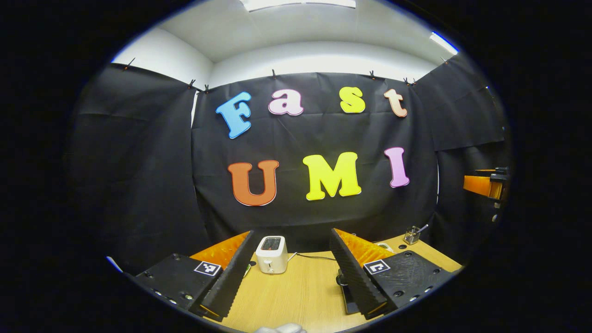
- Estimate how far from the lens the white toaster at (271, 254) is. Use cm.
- 50.9 cm.
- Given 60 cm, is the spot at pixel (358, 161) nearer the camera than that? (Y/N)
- N.
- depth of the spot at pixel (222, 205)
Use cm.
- 80.0 cm.
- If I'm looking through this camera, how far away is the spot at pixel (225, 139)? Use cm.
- 82.1 cm.
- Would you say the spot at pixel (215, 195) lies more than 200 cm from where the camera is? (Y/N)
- N.
